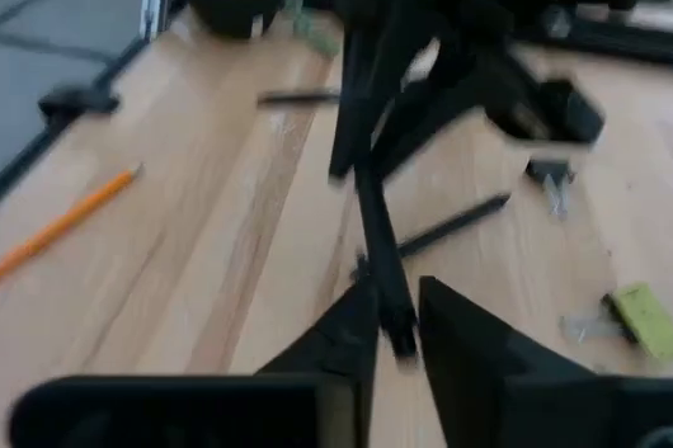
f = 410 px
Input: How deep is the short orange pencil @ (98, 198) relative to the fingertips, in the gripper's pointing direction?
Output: Projected onto the approach axis, the distance from the fingertips to the short orange pencil @ (98, 198) comes to 17.0cm.
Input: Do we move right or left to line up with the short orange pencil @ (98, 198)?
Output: In this image, the short orange pencil @ (98, 198) sits on the gripper's left.
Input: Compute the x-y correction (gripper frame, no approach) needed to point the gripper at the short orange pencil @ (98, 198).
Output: The alignment correction needed for the short orange pencil @ (98, 198) in gripper coordinates is 18.7cm left and 2.7cm down.
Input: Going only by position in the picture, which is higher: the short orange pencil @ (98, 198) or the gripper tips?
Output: In the picture, the short orange pencil @ (98, 198) appears higher than the gripper tips.
